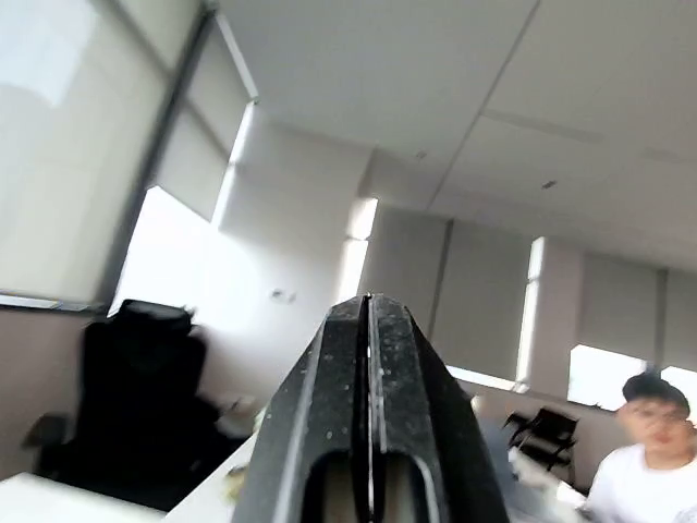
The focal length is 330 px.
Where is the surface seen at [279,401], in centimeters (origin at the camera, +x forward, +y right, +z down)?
(6.2, -1.5, 2.2)

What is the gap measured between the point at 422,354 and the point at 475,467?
0.072 feet

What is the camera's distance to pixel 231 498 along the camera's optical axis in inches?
25.39

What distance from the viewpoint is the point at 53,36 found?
111.9 centimetres

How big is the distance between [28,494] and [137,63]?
1759mm

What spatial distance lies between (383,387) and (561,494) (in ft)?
4.733

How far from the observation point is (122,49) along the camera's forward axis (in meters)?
1.427

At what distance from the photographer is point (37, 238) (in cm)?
123.5

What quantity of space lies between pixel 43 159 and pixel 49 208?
181 millimetres

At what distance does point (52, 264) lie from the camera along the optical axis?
1.323 metres

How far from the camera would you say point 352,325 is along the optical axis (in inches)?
2.95

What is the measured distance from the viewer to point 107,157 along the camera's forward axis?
4.860ft

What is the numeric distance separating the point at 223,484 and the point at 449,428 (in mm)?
765

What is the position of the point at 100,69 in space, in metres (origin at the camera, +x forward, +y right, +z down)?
(1.345, -1.063, -0.874)

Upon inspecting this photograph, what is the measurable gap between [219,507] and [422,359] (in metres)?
0.753

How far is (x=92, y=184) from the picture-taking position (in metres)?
1.431

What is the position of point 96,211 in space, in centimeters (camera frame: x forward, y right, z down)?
(148.0, -117.8, -31.6)

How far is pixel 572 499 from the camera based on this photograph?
109.0 cm
